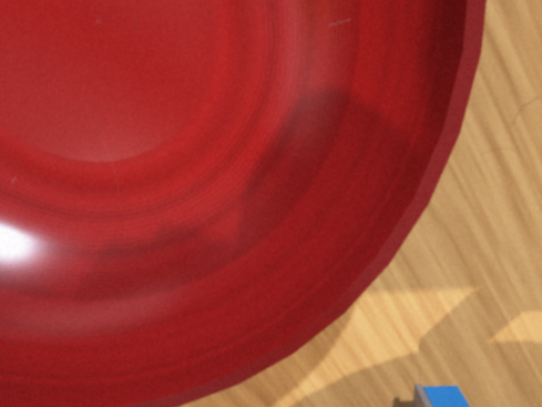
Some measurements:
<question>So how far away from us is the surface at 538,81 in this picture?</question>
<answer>about 12.4 cm</answer>
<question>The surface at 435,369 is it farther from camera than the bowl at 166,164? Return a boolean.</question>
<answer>true</answer>
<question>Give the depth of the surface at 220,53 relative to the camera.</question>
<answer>about 11.4 cm</answer>
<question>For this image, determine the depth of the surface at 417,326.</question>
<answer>about 14.4 cm</answer>
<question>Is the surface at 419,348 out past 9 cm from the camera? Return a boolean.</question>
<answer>true</answer>
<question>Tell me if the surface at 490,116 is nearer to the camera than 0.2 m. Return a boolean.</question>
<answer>true</answer>
